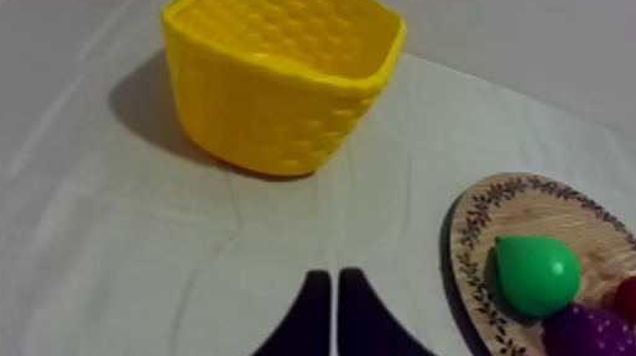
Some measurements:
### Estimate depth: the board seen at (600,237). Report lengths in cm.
48.2 cm.

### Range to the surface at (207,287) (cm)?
32.1 cm.

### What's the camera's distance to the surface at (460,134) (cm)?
57.1 cm.

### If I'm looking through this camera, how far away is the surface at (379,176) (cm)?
47.2 cm.

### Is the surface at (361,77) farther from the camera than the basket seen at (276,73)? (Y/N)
Y.

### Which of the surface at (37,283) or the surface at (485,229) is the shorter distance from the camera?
The surface at (37,283).

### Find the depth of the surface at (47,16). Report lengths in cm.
52.1 cm.

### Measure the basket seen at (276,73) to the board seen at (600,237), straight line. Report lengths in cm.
41.1 cm.

